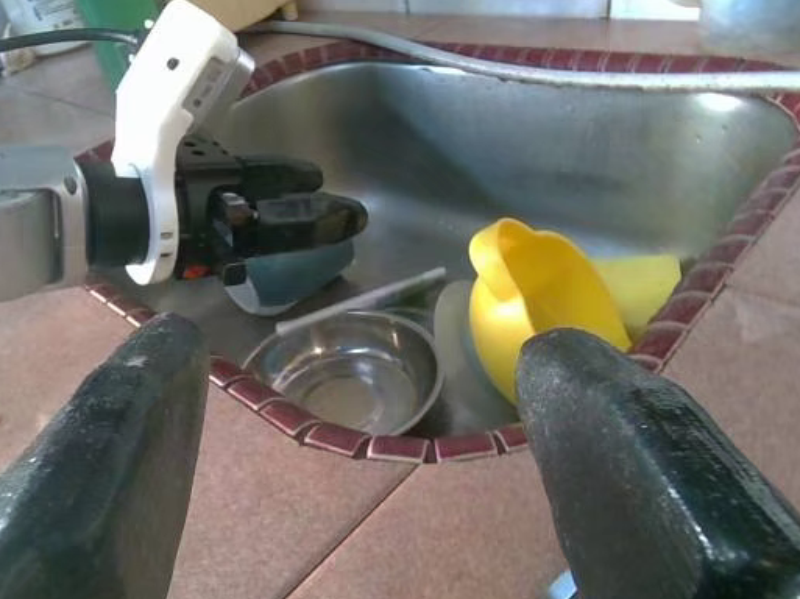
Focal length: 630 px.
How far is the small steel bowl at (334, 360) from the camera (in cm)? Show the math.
True span: about 13.1 cm
Opposite edges: (264, 340), (438, 390)
Span in pixels = sqrt((438 - 264)^2 + (390 - 340)^2) = 181 px
Depth = focal length * true span / span in pixels = 630 * 13.1 / 181 = 45.6 cm
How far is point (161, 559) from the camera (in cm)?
7.7
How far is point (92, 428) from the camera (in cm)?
6.8
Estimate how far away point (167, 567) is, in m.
0.081
